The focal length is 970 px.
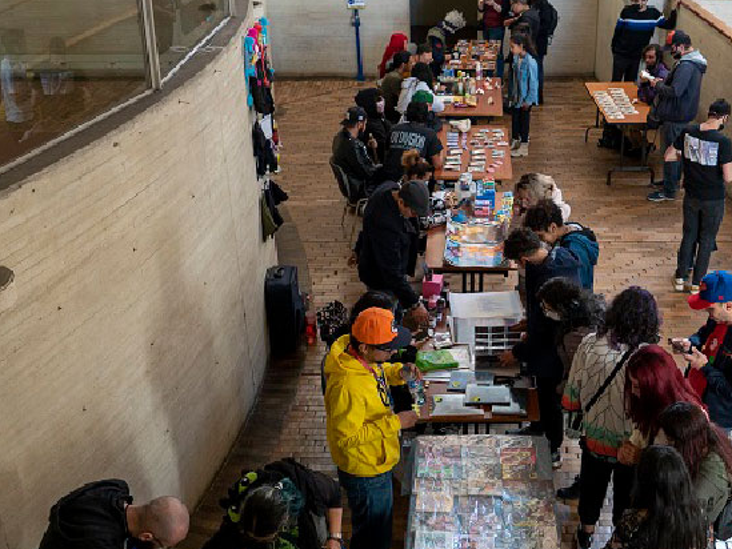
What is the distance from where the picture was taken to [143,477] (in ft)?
19.7

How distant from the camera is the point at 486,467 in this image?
5667 millimetres

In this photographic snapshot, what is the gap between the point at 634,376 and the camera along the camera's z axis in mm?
5102

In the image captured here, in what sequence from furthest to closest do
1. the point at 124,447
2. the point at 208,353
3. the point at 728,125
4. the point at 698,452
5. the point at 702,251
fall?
1. the point at 728,125
2. the point at 702,251
3. the point at 208,353
4. the point at 124,447
5. the point at 698,452

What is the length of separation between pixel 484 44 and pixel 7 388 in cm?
1115

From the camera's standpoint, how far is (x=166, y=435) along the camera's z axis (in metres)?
6.27

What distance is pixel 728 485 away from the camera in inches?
179

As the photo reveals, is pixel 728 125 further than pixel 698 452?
Yes

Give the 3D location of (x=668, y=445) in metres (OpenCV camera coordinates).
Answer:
(1.45, 0.82, 4.54)

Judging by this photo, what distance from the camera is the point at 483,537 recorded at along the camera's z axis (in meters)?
5.18

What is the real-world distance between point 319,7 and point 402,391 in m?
11.6

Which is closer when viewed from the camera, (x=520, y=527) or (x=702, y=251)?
(x=520, y=527)

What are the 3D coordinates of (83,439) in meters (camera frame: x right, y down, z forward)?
(-1.50, 0.88, 5.33)

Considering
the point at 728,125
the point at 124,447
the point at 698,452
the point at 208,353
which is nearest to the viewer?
the point at 698,452

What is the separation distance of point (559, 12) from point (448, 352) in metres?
11.1

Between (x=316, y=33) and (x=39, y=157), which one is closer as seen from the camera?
(x=39, y=157)

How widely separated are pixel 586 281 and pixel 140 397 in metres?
3.06

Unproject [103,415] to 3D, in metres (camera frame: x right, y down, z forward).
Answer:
(-1.44, 0.77, 5.50)

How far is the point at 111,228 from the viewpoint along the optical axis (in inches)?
213

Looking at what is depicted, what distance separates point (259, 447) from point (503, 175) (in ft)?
12.6

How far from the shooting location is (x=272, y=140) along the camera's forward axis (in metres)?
10.2

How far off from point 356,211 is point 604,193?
3.12m

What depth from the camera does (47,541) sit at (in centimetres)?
447
